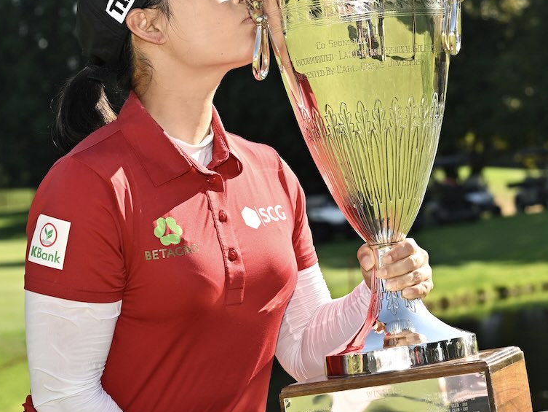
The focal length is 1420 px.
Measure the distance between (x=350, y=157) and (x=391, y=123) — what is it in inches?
4.1

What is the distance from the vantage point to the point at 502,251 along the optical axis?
2698cm

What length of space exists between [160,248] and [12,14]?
44262mm

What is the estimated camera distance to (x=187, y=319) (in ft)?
8.92

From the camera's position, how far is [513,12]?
38775mm

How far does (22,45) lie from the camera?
4579cm

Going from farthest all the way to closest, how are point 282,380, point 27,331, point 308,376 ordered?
point 282,380
point 308,376
point 27,331

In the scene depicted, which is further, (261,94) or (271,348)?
(261,94)

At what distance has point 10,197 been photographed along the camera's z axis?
6627 cm

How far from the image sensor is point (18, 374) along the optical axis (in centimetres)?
1494

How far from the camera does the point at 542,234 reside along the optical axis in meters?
28.9

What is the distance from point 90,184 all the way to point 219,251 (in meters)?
0.29

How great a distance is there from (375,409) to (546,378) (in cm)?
1136

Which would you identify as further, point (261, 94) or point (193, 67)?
point (261, 94)

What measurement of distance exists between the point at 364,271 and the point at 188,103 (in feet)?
1.63

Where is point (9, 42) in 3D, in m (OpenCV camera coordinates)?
(-8.33, -5.15, 45.37)

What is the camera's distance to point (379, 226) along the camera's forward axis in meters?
2.80

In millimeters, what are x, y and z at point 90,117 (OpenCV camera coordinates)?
(-387, -188, 3037)

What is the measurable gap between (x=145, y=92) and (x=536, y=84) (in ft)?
109

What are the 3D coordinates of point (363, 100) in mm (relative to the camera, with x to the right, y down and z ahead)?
(172, -202, 2707)

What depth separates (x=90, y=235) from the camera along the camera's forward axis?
8.48ft

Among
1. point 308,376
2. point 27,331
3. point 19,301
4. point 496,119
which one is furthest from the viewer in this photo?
point 496,119

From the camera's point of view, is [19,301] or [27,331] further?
[19,301]
